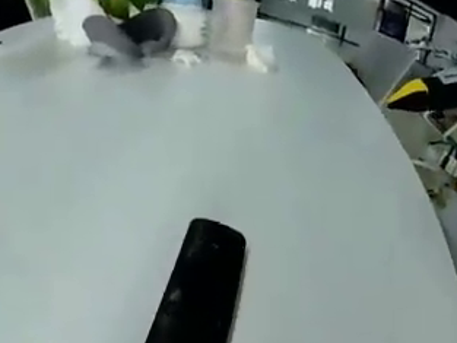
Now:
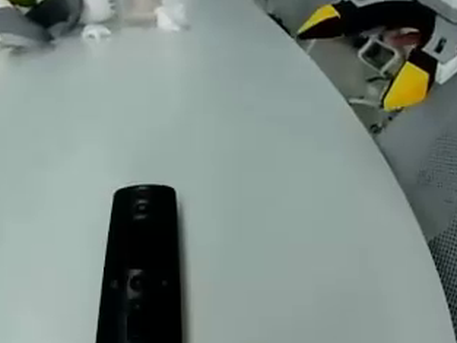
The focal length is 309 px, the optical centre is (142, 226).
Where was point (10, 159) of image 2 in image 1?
[95, 172]
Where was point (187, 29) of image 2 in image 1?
[275, 72]
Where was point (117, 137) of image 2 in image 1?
[204, 172]
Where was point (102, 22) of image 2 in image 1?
[193, 49]
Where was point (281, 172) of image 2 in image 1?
[352, 237]
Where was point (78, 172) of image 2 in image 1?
[163, 200]
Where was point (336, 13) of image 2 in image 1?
[425, 88]
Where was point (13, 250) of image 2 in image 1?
[90, 265]
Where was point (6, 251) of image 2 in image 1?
[82, 265]
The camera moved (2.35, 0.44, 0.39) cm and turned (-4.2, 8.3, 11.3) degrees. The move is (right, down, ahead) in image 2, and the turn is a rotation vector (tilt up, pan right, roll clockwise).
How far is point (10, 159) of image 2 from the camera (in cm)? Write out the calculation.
In image 1: (95, 172)
Lens distortion: too large to triangulate
Depth ≈ 22.5 cm
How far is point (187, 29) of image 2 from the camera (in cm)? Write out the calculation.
In image 1: (275, 72)
Lens distortion: too large to triangulate
Depth ≈ 46.2 cm
